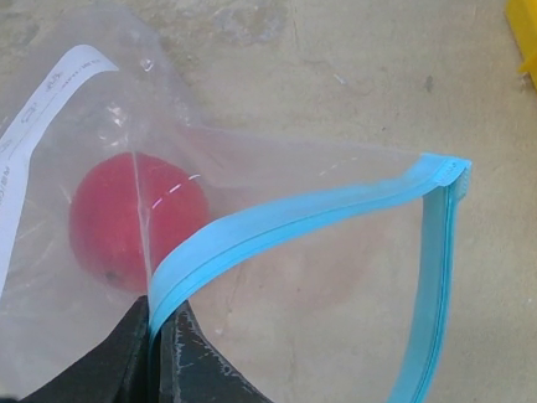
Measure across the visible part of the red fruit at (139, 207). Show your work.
True size ~ 7.5 cm
Endpoints: (84, 268), (177, 166)
Size in the image = sqrt((177 - 84)**2 + (268 - 166)**2) = 138 px
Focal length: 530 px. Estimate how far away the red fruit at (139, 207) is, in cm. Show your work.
Distance = focal length * true size / size in the image = 530 * 7.5 / 138 = 28.8 cm
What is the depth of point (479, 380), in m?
0.290
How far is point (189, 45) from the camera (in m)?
0.360
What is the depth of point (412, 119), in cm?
32.1
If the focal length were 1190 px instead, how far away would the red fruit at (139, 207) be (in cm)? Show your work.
Distance = focal length * true size / size in the image = 1190 * 7.5 / 138 = 64.7 cm
